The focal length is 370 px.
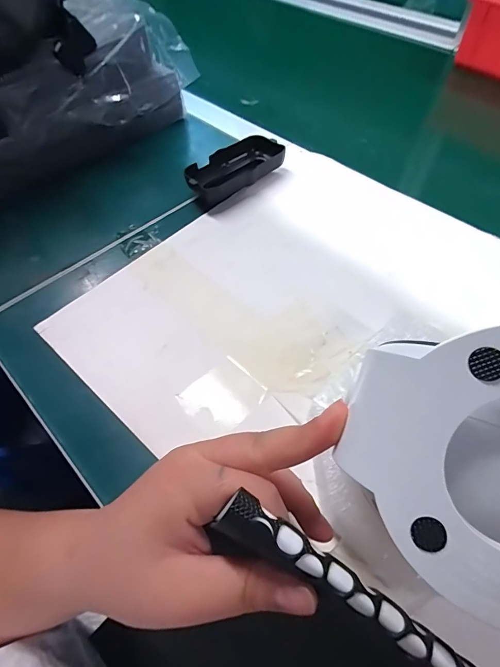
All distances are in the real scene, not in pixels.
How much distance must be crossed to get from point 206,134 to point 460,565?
1.683ft

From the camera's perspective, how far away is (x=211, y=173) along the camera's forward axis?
15.34 inches

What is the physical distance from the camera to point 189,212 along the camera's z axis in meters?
0.376

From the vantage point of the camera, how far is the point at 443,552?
0.119 meters

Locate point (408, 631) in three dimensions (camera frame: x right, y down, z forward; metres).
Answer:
(0.056, 0.105, 0.131)

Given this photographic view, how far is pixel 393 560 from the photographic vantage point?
0.182 metres

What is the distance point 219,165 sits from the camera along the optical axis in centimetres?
39.2

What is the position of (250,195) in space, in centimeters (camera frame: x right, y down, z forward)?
(0.0, -14.7, 39.5)

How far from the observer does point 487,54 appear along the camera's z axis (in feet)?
1.726

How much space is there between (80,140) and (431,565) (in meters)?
0.468

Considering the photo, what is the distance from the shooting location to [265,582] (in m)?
0.144

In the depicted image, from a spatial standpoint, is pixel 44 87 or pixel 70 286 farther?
pixel 44 87

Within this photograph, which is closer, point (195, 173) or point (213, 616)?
point (213, 616)

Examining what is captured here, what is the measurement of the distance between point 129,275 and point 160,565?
0.799ft

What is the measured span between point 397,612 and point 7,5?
51.8 cm

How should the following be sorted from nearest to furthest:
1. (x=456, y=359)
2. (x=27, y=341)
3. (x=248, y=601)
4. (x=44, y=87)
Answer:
(x=456, y=359) < (x=248, y=601) < (x=27, y=341) < (x=44, y=87)

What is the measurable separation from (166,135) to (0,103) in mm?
173

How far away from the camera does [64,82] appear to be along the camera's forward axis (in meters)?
0.379

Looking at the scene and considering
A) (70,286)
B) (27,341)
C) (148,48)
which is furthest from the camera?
(148,48)

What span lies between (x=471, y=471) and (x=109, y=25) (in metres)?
0.526

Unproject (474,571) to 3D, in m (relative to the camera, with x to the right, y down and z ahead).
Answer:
(0.070, 0.074, 0.116)

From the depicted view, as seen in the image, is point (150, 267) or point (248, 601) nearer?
point (248, 601)

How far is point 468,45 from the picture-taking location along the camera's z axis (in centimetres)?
53.5
